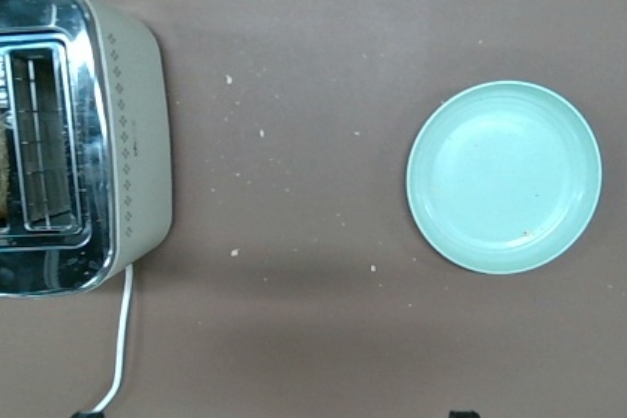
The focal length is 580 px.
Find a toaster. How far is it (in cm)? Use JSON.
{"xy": [69, 66], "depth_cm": 43.6}
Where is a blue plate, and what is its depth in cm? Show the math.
Pixel: (506, 159)
Endpoints: (407, 177), (600, 177)
Size in pixels = 600 - 407 = 193 px
True size ≈ 19.7 cm
Distance = focal length · true size / size in pixels = 580 · 19.7 / 193 = 59.2 cm
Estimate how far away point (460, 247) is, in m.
0.615
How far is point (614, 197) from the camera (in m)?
0.615
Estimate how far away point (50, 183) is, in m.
0.464
